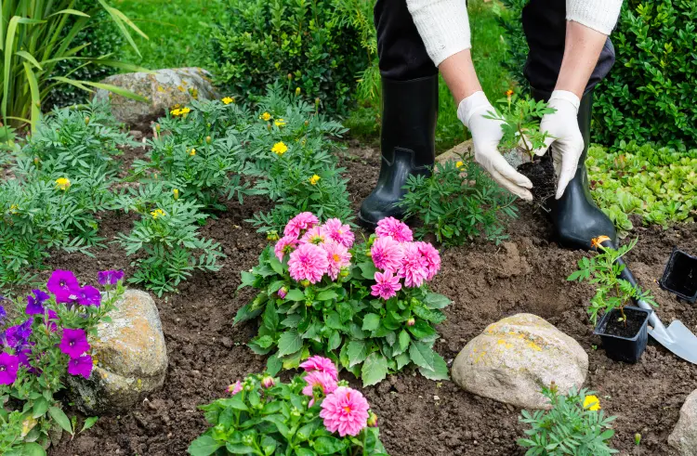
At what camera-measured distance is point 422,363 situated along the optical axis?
7.54 feet

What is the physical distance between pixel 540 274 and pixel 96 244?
1.65 m

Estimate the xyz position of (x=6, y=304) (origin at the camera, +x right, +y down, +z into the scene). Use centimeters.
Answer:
(-110, 25, 250)

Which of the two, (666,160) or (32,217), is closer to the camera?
(32,217)

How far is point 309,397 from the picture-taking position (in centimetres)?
183

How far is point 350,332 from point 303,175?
0.82m

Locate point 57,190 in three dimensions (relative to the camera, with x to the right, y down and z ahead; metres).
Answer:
(-1.06, -0.14, 2.83)

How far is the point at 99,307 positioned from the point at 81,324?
0.26ft

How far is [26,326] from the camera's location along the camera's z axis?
2.02 m

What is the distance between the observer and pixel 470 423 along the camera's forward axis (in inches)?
86.6

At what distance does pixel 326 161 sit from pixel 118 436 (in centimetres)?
138

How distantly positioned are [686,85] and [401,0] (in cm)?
160

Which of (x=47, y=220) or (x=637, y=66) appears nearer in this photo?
(x=47, y=220)

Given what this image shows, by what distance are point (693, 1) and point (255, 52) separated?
213cm

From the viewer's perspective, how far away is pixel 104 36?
4.62 meters

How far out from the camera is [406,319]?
7.50ft

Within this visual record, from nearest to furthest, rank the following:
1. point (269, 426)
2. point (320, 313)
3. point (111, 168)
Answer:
point (269, 426) < point (320, 313) < point (111, 168)

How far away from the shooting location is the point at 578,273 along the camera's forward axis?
229cm

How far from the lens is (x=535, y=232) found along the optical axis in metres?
3.13

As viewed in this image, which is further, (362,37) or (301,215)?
(362,37)

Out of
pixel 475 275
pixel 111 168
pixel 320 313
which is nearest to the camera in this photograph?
pixel 320 313

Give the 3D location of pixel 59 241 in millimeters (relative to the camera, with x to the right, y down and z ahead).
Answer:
(-1034, 47, 2775)

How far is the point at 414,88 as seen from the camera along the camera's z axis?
309 centimetres
